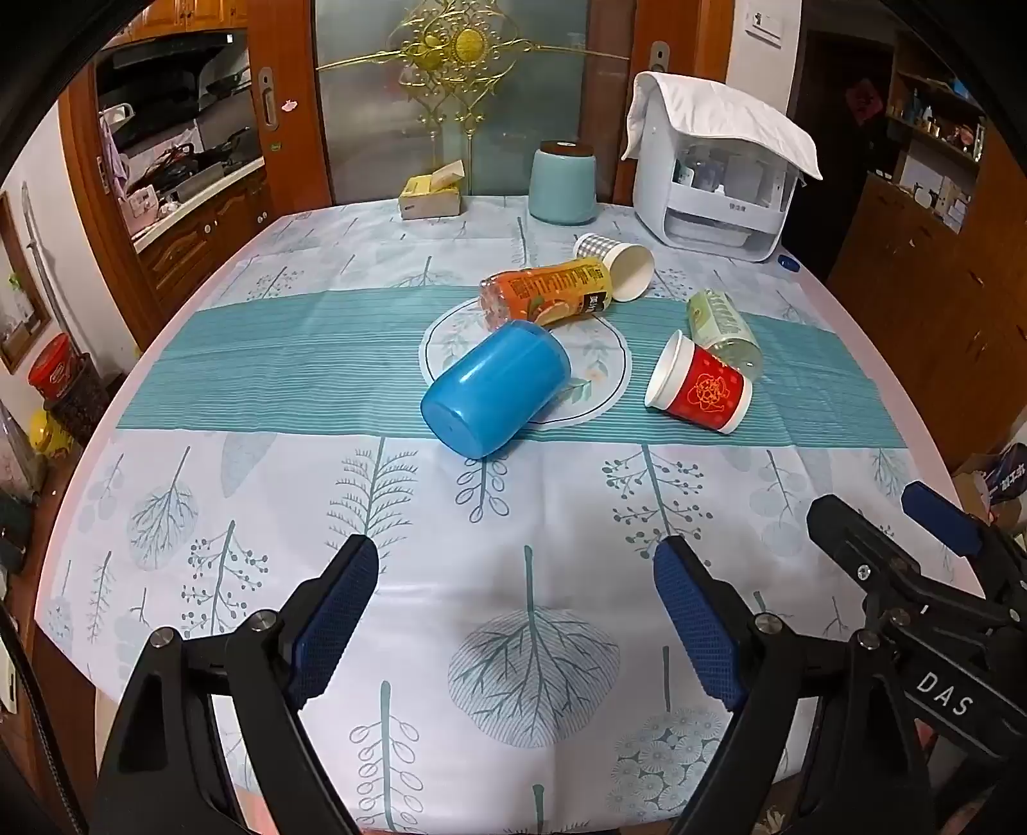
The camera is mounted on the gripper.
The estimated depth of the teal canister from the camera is 21 inches.
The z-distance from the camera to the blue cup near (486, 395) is 10 inches.
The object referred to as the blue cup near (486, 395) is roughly 4 inches long.
